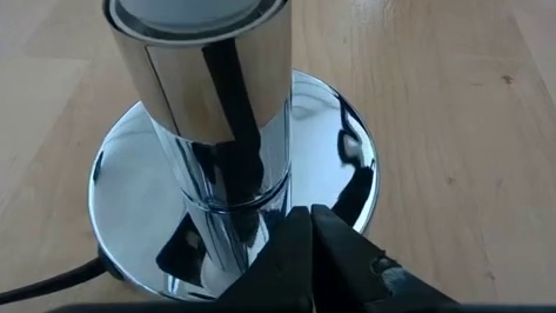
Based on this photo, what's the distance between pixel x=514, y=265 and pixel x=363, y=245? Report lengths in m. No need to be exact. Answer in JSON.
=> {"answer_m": 0.07}
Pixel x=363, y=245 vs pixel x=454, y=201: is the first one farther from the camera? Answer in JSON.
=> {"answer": false}
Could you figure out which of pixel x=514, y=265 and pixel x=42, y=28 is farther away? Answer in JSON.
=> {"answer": "pixel x=42, y=28"}
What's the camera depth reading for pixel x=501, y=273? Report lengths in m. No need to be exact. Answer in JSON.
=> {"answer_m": 0.12}
